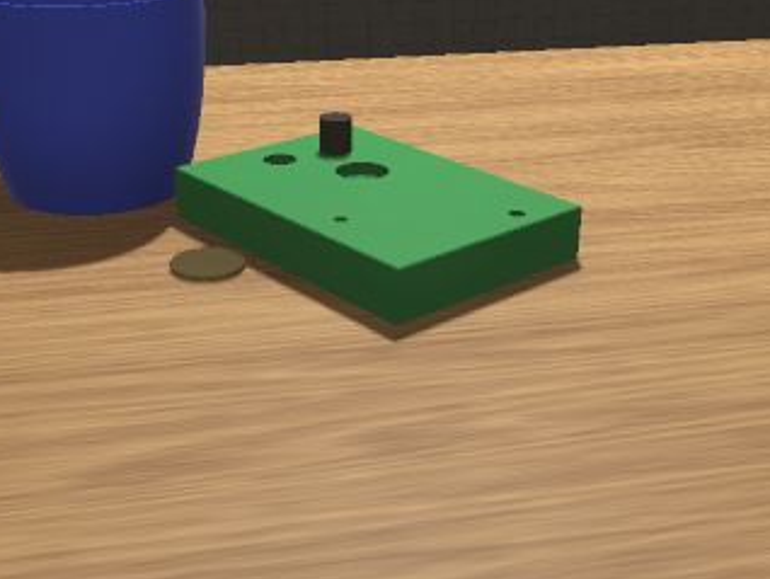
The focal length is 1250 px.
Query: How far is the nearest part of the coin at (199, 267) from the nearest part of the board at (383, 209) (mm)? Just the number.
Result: 5
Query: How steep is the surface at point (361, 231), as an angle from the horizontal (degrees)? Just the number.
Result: 0
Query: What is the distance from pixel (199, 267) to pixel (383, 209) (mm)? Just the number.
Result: 60
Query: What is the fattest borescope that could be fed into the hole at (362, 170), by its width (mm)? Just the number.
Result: 18
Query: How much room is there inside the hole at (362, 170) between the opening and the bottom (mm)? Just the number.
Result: 4
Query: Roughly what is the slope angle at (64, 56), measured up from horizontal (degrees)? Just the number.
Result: 88
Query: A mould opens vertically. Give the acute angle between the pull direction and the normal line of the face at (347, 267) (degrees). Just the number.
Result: 90
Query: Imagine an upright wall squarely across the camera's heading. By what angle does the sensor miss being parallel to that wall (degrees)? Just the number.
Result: 24
